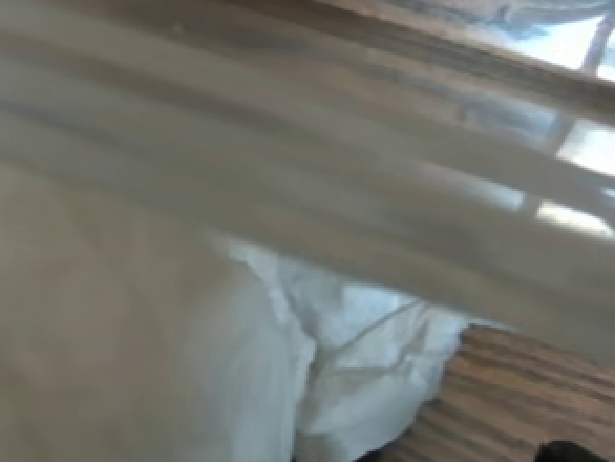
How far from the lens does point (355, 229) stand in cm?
12.9

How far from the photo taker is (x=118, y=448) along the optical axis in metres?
0.089

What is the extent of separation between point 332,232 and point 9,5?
7.4 cm

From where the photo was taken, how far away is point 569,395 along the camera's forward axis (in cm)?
13.5

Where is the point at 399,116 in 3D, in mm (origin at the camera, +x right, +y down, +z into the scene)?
(16, -20, 124)

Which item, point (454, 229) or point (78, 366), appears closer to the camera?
point (78, 366)

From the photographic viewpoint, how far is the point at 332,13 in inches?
4.71

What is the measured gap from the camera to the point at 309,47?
0.121 m

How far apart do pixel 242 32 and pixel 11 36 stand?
0.044m

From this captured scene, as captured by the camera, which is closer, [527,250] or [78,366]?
[78,366]

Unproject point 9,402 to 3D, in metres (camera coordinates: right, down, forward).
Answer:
(-0.041, 0.023, 0.089)

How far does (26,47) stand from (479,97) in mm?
84

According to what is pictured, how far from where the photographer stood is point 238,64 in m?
0.123

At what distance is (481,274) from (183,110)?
6.3cm

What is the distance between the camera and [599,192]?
125mm

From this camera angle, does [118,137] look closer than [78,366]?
No

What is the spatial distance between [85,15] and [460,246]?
0.267 ft

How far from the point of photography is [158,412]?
0.298 ft

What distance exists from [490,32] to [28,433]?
97 millimetres

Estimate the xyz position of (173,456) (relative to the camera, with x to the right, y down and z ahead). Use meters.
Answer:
(-0.018, 0.030, 0.090)

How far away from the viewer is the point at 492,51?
0.120m
